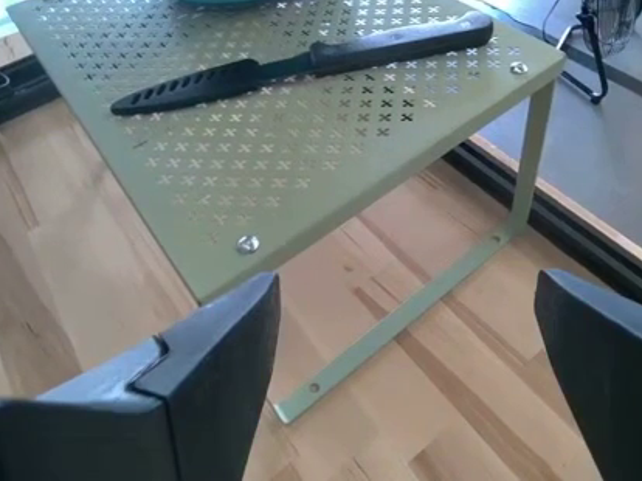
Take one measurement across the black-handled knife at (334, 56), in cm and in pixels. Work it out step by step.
Actual size: about 21.4 cm
Opposite edges: (114, 103), (492, 24)
Apparent size = sqrt((492 - 114)^2 + (103 - 24)^2) = 386 px
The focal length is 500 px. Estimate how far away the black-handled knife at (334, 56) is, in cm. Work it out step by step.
Depth = focal length * actual size / apparent size = 500 * 21.4 / 386 = 27.7 cm
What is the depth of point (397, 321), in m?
0.35
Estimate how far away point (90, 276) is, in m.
0.39
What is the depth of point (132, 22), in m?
0.33
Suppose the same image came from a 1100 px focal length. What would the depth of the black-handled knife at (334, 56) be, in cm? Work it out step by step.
Depth = focal length * actual size / apparent size = 1100 * 21.4 / 386 = 61.0 cm
